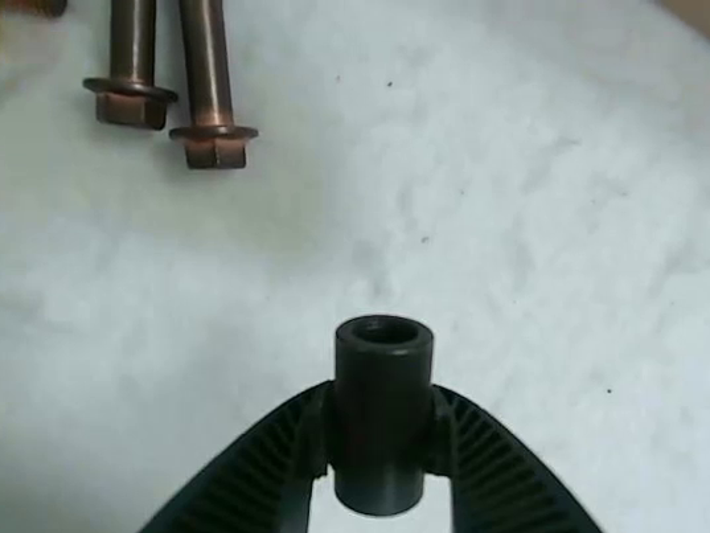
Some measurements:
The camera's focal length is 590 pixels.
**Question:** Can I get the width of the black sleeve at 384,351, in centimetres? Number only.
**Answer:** 2

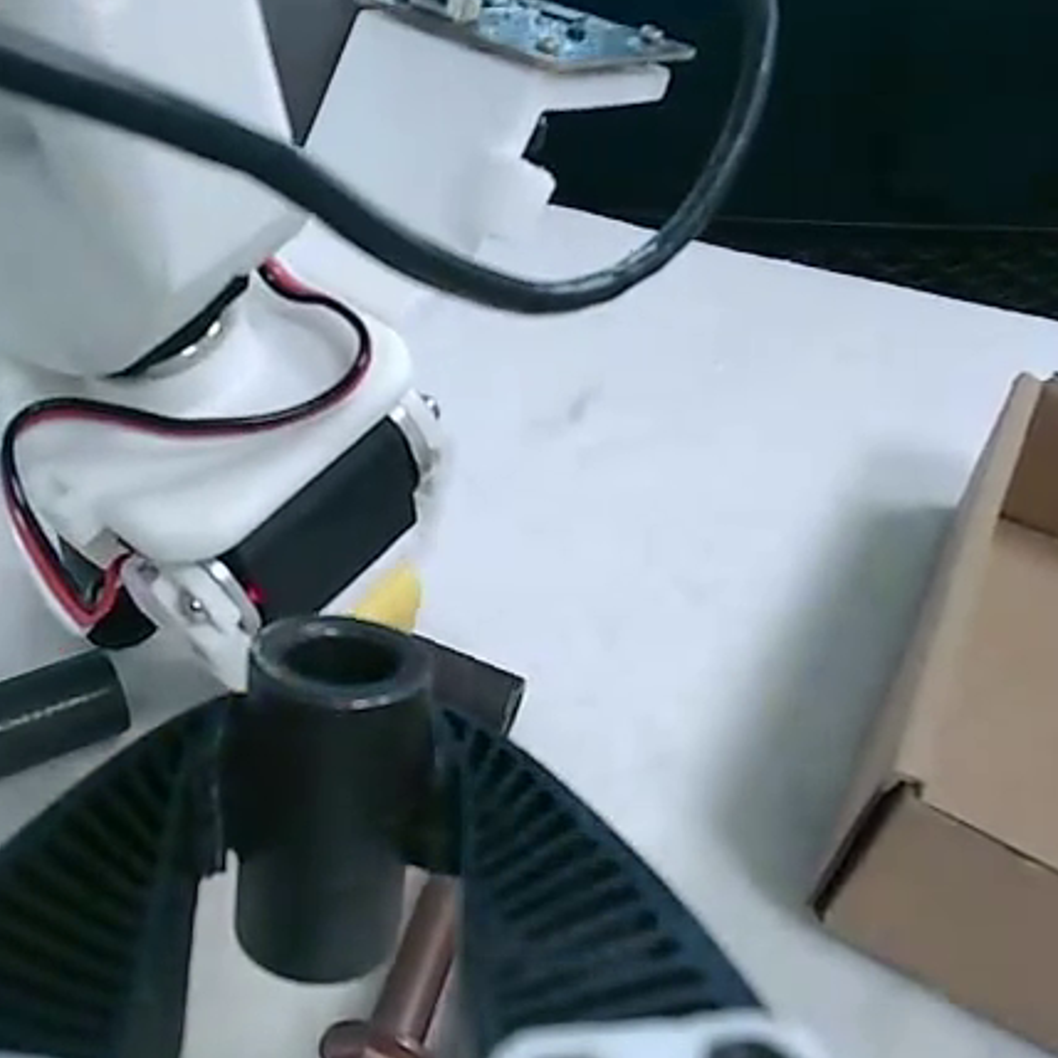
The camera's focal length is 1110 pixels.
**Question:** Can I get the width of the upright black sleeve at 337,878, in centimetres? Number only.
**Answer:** 2

